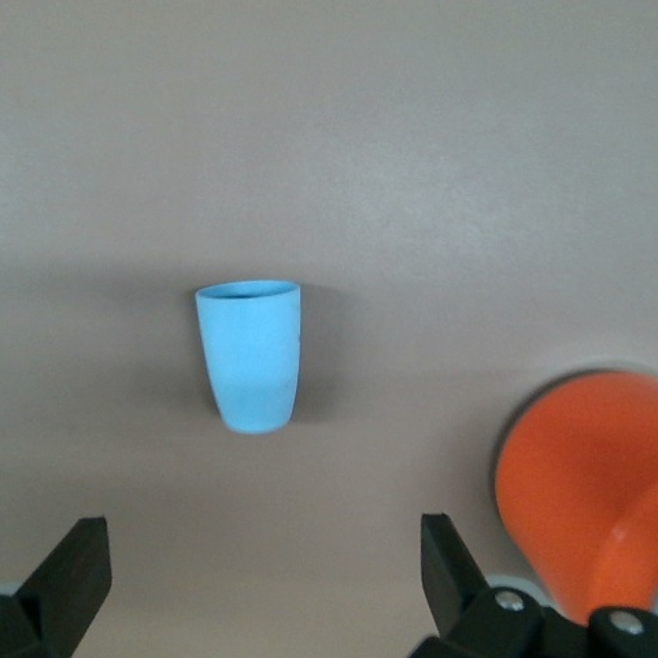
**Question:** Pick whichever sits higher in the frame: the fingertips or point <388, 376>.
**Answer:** point <388, 376>

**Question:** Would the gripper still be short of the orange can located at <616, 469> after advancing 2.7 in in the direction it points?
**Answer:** yes

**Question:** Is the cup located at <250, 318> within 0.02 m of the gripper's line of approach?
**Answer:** no

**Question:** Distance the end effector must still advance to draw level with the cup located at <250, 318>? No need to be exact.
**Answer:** 21 cm

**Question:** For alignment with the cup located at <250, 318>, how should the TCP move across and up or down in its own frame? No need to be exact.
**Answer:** 2 cm left / 4 cm up

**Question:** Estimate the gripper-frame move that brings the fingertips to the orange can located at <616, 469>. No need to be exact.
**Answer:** 19 cm right / 4 cm down / 13 cm forward

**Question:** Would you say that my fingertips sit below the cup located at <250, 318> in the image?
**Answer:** yes

